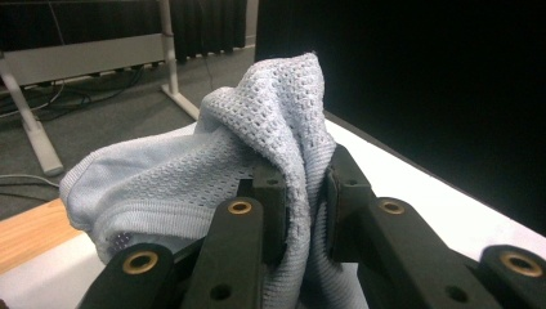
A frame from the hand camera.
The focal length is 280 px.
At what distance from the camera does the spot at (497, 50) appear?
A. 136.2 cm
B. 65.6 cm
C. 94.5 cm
B
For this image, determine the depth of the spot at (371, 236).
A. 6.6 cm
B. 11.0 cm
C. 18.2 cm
A
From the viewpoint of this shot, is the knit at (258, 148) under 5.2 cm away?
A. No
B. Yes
A
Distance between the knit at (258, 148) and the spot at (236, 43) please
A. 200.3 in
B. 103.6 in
B
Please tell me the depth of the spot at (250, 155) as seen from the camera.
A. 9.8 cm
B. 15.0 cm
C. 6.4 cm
A
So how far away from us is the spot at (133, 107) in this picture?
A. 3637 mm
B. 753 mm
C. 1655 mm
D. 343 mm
C
